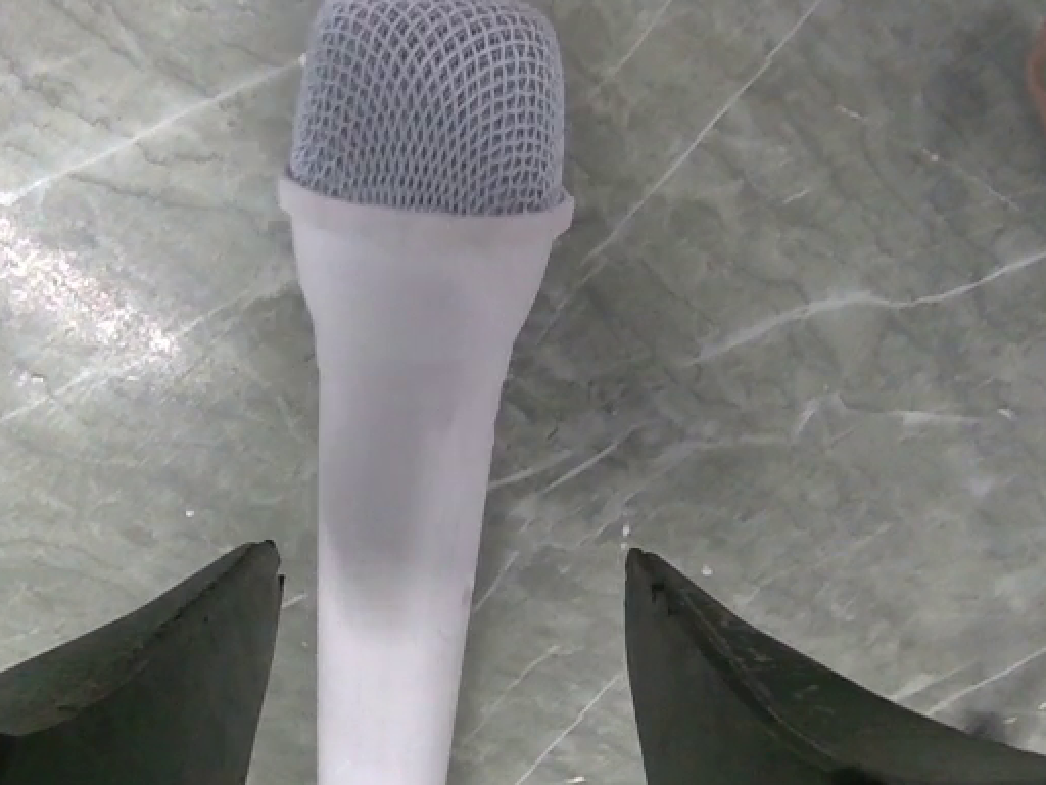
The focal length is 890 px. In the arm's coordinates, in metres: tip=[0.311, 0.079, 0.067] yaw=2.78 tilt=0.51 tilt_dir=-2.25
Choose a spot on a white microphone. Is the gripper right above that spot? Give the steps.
White microphone: at (425, 201)
Where the gripper would land: (430, 491)
Gap right in the picture ≈ -0.001 m
Gap up in the picture ≈ 0.057 m
Picture right, in the arm's axes = (cos(yaw), sin(yaw)) = (cos(2.78), sin(2.78)) = (-0.935, 0.354)
Picture up, in the arm's axes = (-sin(yaw), cos(yaw)) = (-0.354, -0.935)
Move = gap right × picture right + gap up × picture up = -0.001 × (-0.935, 0.354) + 0.057 × (-0.354, -0.935) = (-0.019, -0.054) m
Target = tip + move = (0.311, 0.079) + (-0.019, -0.054) = (0.292, 0.025) m
Length of the move = √((-0.019)² + (-0.054)²) = 0.057 m
Lined up (within 0.02 m)? 0.057 ≥ 0.02, so no
